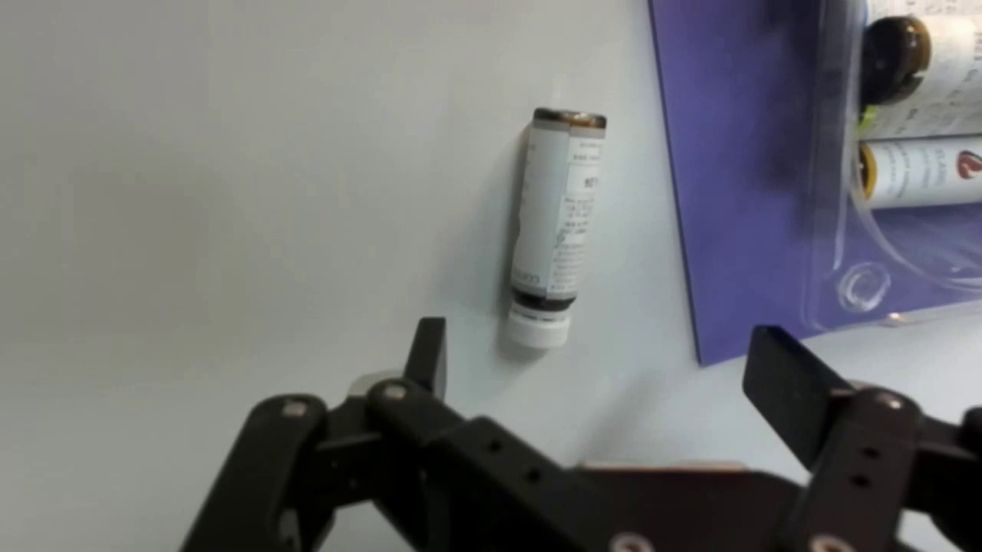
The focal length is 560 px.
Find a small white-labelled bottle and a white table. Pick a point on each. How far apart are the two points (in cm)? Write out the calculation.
Small white-labelled bottle: at (558, 210), depth ≈ 17.6 cm
White table: at (229, 229), depth ≈ 18.8 cm
Offset in the image plane ≈ 10.9 cm
Depth offset = 18.8 − 17.6 = 1.2 cm
Total distance = √(offset in the image plane² + depth offset²) = √(10.9² + 1.2²) = 11.0 cm
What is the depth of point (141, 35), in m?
0.168
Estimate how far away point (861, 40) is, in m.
0.165
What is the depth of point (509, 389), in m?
0.219
